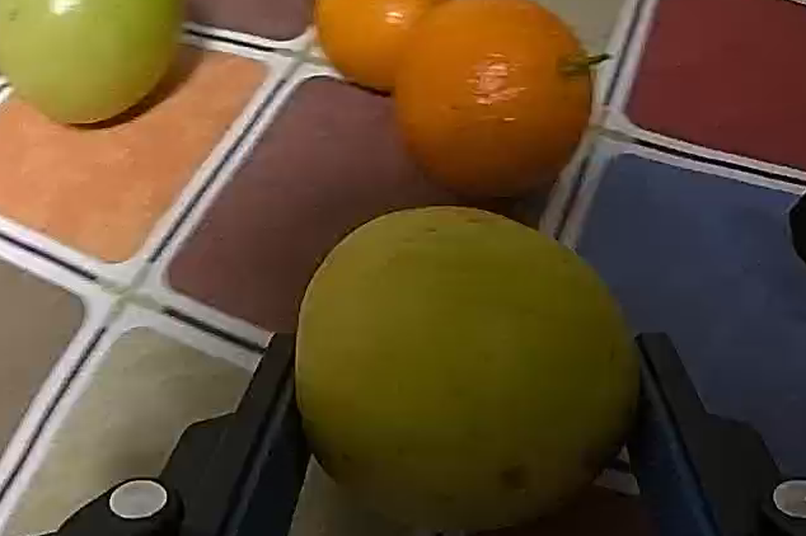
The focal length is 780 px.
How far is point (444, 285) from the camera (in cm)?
9.7
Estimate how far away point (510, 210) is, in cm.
16.2
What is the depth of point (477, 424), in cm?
9.0
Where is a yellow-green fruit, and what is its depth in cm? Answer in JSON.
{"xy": [465, 370], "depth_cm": 9.1}
